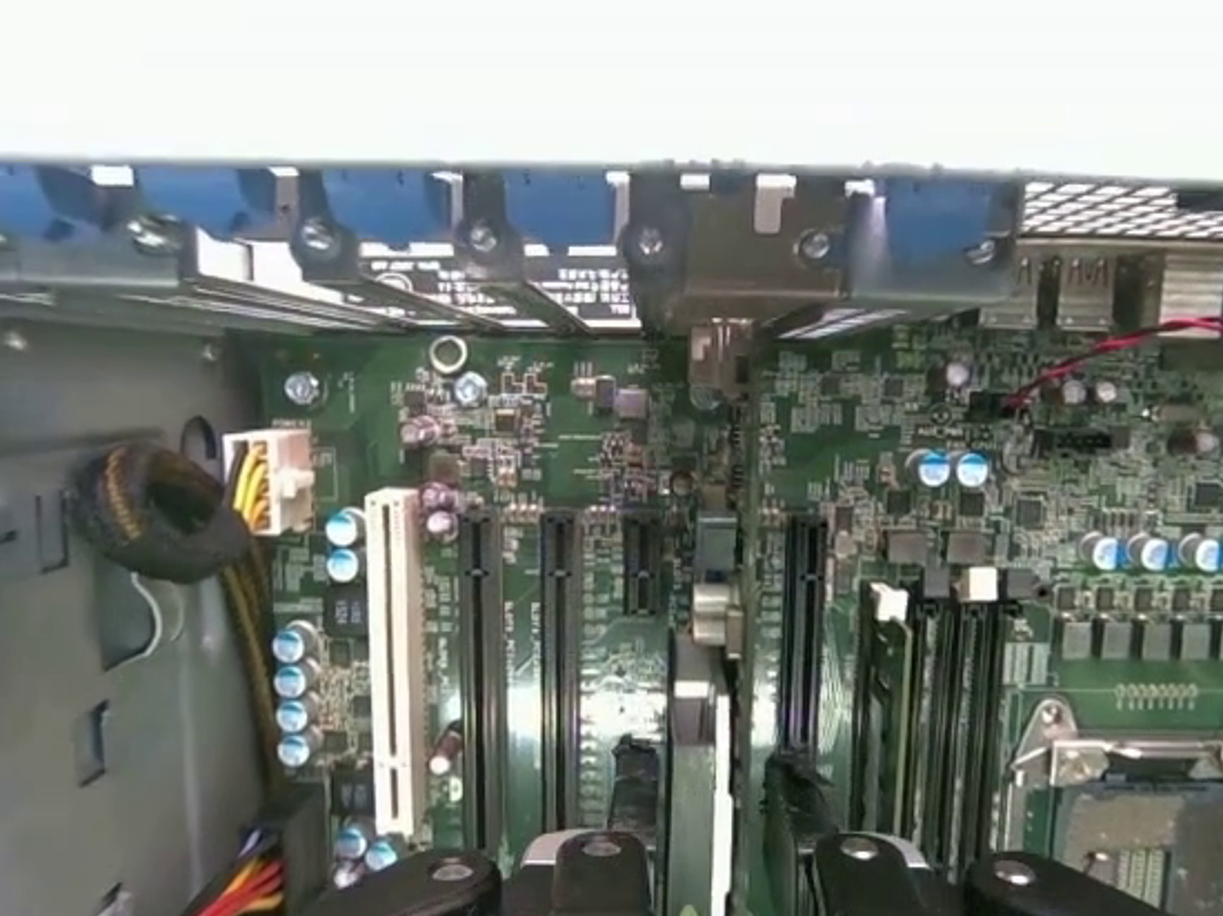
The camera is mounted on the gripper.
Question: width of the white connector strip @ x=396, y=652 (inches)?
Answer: about 0.5 in

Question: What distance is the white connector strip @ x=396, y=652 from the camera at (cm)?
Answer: about 21.6 cm

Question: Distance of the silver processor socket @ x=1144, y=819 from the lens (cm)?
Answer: about 23.2 cm

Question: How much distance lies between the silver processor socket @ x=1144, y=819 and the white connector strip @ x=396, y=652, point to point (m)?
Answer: about 0.201 m

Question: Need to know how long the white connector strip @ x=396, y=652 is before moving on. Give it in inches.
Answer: about 3.5 in

